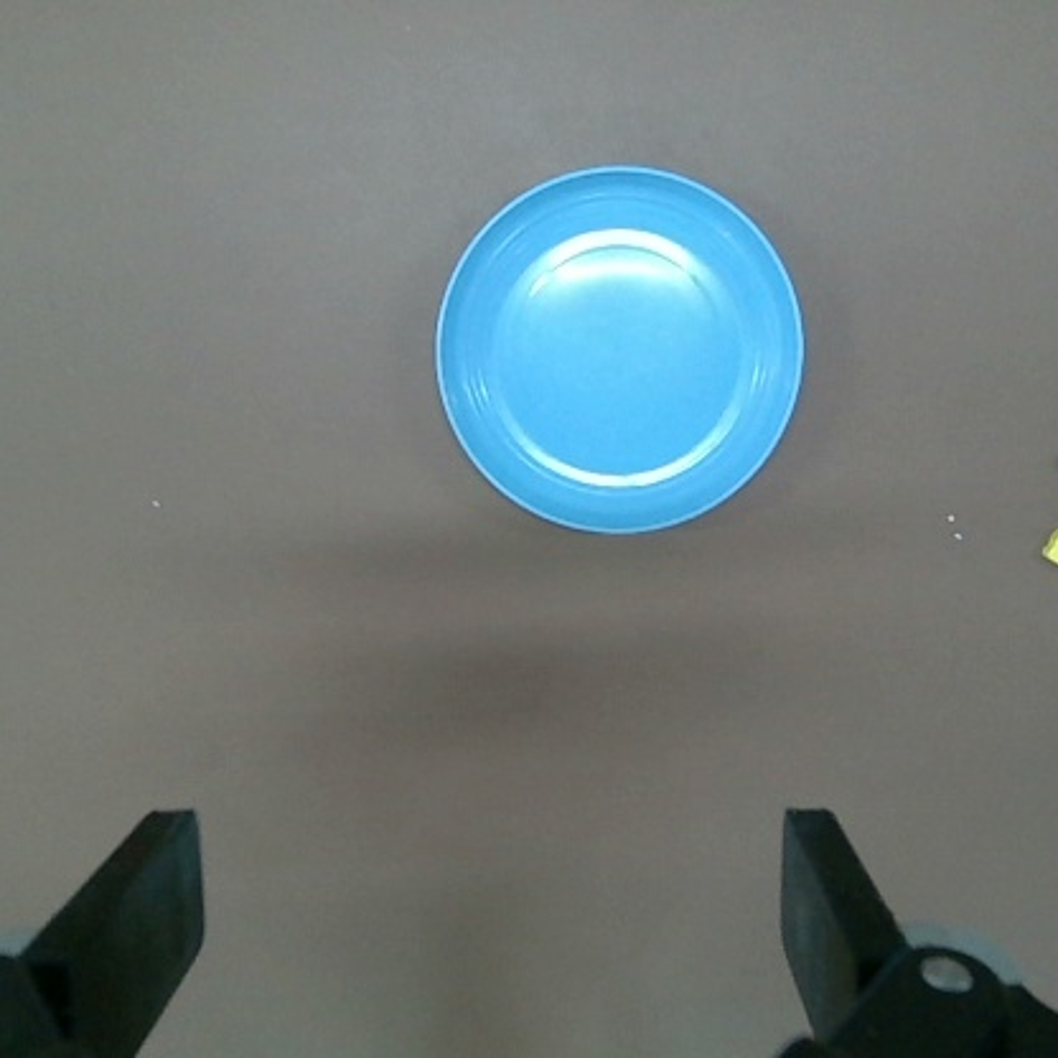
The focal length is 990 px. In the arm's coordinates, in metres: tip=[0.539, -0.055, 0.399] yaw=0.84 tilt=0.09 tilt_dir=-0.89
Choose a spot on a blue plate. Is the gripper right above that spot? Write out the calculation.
Blue plate: at (619, 331)
Where the gripper would land: (549, 444)
Error right in the image ≈ 0.040 m
Error up in the image ≈ 0.062 m
Image right, in the arm's axes = (cos(yaw), sin(yaw)) = (cos(0.84), sin(0.84)) = (0.667, 0.745)
Image up, in the arm's axes = (-sin(yaw), cos(yaw)) = (-0.745, 0.667)
Move = error right * image right + error up * image up = 0.040 * (0.667, 0.745) + 0.062 * (-0.745, 0.667) = (-0.020, 0.071) m
Goal = tip + move = (0.539, -0.055) + (-0.020, 0.071) = (0.519, 0.016) m
Length of the move = sqrt((-0.020)^2 + 0.071^2) = 0.074 m
Lined up (within 0.02 m)? 0.074 >= 0.02, so no
